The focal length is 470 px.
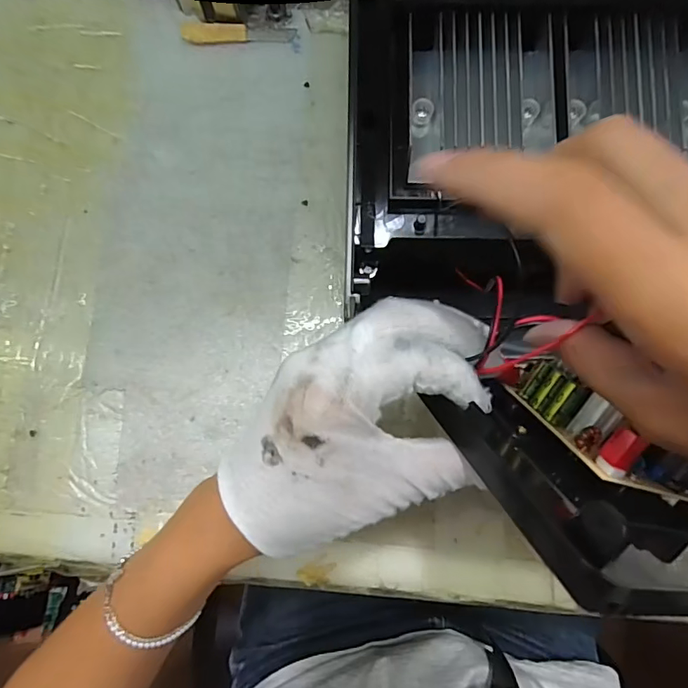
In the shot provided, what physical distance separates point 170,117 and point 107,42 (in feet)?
0.26

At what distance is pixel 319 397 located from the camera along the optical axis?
168 millimetres

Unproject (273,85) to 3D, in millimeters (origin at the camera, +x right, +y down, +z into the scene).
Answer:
(-52, -189, 346)

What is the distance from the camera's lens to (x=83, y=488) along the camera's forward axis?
0.31m

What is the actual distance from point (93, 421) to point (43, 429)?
0.113ft

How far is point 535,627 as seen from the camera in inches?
18.03

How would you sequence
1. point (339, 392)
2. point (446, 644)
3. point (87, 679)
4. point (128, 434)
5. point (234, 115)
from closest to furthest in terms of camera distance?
1. point (339, 392)
2. point (87, 679)
3. point (128, 434)
4. point (234, 115)
5. point (446, 644)

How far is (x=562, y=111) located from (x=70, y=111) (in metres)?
0.34

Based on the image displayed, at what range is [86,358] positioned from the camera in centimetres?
32.6

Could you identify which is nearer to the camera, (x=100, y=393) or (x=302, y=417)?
(x=302, y=417)

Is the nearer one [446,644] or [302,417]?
[302,417]

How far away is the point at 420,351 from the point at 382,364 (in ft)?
0.05

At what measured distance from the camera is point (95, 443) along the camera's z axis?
1.023ft

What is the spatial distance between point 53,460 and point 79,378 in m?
0.06

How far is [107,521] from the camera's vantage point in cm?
30.5

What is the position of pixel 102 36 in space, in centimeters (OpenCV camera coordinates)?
(-18.1, -23.2, 35.6)

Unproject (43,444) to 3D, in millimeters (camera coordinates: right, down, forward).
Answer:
(-200, 67, 314)

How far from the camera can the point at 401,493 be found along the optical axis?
18.3 centimetres

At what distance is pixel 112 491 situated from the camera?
0.31 m

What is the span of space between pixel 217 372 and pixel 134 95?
218 millimetres

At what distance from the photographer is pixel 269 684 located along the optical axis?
0.42 metres

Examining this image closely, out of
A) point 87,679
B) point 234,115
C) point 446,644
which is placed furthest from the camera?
point 446,644

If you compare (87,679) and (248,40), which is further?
(248,40)
